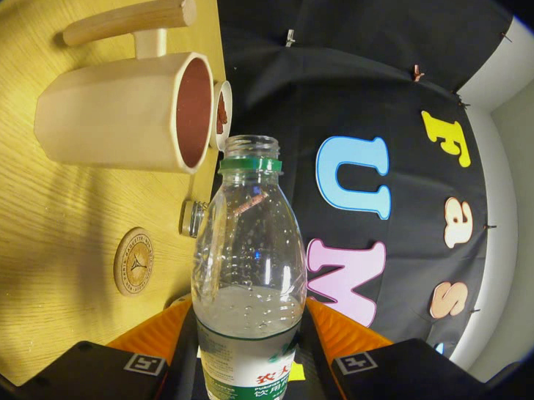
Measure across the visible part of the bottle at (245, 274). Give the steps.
Actual size ~ 5.3 cm
Endpoints: (192, 273), (305, 276)
Apparent size = sqrt((305 - 192)**2 + (276 - 273)**2) = 113 px
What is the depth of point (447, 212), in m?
0.78
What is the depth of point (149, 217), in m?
0.31
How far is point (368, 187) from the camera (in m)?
0.80
